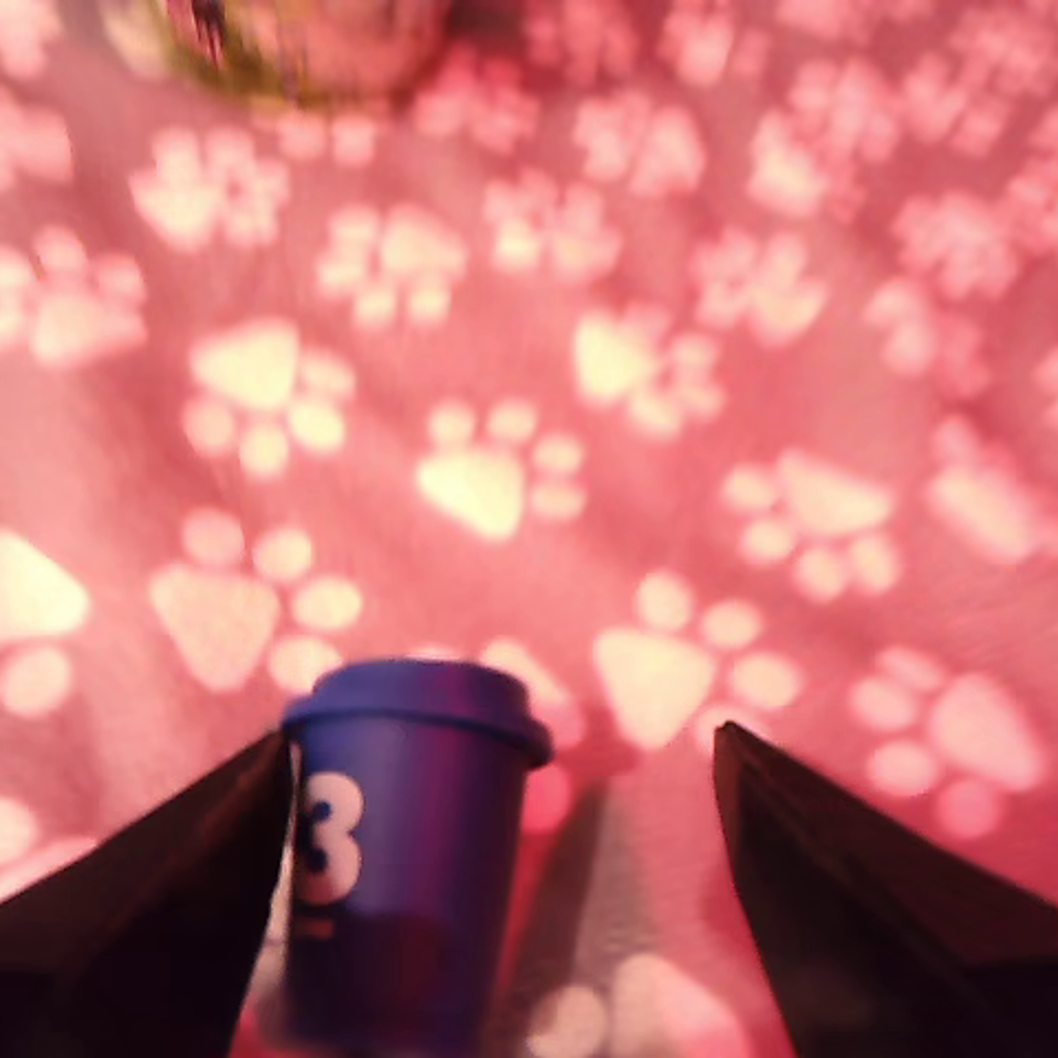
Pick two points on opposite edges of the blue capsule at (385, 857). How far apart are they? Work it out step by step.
Physical size ≈ 2.5 cm
Endpoints: (292, 856), (514, 860)
Size in pixels = √((514 - 292)² + (860 - 856)²) = 222 px
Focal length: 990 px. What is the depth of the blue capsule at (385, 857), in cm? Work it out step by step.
Depth = focal length × physical size / size in pixels = 990 × 2.5 / 222 = 11.1 cm
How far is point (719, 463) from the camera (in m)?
0.182
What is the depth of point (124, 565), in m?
0.151
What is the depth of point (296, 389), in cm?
17.4
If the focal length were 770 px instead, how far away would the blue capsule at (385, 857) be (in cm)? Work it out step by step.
Depth = focal length × physical size / size in pixels = 770 × 2.5 / 222 = 8.7 cm
